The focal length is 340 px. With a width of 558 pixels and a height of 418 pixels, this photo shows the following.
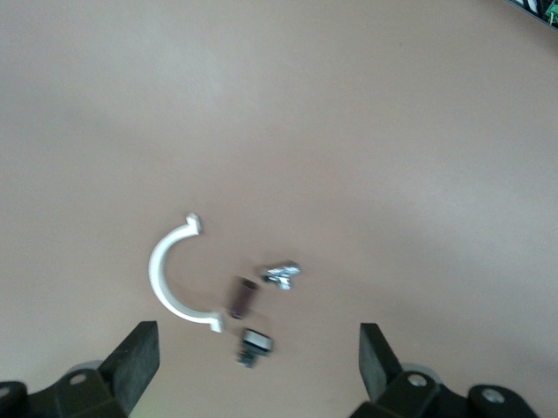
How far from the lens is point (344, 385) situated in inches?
23.77

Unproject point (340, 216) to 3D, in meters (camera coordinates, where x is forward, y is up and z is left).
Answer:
(0.549, -0.013, -0.099)

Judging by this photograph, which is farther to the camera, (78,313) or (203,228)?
(78,313)

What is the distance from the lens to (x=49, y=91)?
533mm

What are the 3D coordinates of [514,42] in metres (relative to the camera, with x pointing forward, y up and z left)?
(0.492, 0.241, -0.341)

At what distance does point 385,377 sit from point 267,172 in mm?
445

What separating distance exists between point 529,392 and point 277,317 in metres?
0.466

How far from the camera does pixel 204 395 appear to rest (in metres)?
0.621

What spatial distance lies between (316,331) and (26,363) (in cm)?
53.6

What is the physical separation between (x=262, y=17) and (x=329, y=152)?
0.727 feet

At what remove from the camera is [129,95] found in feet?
1.736

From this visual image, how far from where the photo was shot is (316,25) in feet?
1.637

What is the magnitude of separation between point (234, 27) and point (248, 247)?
1.109 feet

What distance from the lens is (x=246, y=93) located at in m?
0.521

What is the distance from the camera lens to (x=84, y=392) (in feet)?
0.321

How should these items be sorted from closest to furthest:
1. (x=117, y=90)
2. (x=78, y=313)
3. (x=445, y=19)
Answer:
(x=445, y=19) → (x=117, y=90) → (x=78, y=313)

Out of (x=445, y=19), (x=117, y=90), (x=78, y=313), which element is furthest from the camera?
(x=78, y=313)

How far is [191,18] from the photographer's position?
0.505 m

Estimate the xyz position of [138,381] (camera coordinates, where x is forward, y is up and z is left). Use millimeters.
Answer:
(132, -68, 55)

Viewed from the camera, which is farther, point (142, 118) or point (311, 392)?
point (311, 392)

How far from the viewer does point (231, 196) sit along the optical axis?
0.551 meters

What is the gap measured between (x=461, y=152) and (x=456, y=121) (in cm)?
4.8

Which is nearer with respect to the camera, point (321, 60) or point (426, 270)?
point (321, 60)
